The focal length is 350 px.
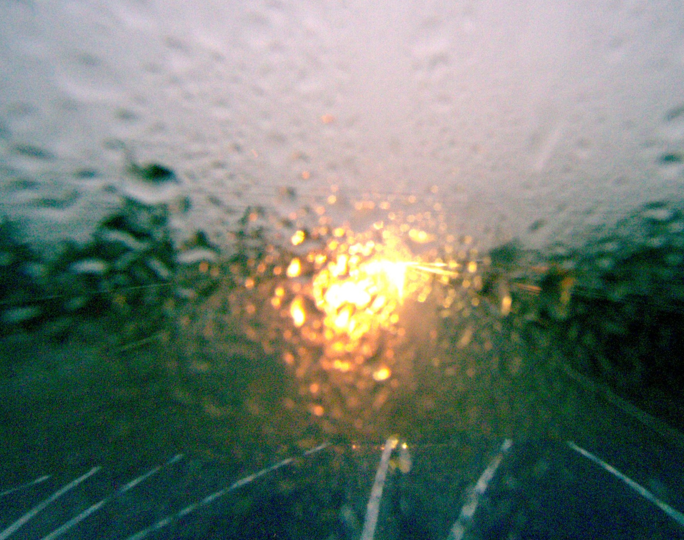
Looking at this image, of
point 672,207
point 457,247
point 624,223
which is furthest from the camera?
point 624,223

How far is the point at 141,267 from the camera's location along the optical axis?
19013 mm

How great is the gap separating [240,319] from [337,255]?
59559mm

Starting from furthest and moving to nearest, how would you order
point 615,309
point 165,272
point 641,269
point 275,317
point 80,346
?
point 641,269 > point 165,272 > point 275,317 > point 80,346 > point 615,309

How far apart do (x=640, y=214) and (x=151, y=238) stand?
3636 cm

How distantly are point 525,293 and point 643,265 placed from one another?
80.6 ft

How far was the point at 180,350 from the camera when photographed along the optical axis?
7.54 meters

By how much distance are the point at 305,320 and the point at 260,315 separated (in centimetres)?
207

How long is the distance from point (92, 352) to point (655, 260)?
34.0 meters

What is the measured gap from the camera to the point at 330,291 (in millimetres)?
19262

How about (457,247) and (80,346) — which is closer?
(457,247)

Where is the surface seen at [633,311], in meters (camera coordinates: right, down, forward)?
(5.13, 0.74, 5.52)

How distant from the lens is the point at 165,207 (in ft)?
67.0

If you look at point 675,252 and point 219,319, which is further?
point 675,252

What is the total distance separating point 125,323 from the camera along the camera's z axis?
1128 centimetres

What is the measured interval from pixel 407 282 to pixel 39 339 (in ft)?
29.8

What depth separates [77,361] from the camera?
7.11 metres

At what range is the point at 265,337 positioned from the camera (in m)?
8.13

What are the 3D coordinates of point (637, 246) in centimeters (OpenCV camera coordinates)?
(2506, -193, 2655)

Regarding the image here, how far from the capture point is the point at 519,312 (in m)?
9.15

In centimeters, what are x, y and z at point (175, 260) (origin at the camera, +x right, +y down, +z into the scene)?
(-973, -57, 2269)

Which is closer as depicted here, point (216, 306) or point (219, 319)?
point (219, 319)

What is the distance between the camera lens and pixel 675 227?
925 inches
